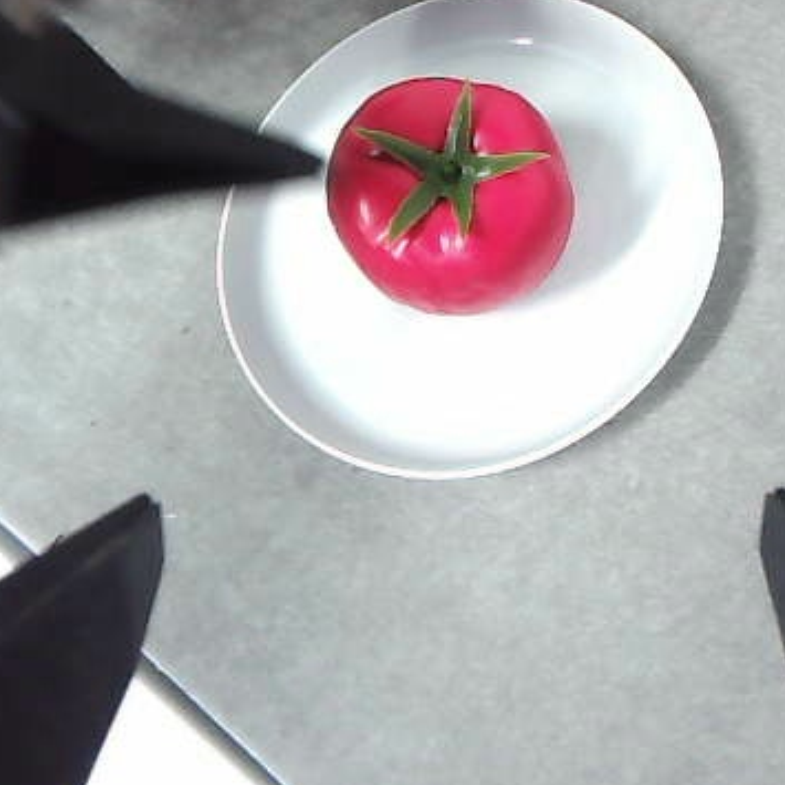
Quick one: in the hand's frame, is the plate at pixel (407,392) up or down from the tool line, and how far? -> 0.090m down
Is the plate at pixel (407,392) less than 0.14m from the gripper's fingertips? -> Nope
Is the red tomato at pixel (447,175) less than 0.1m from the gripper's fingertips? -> Nope
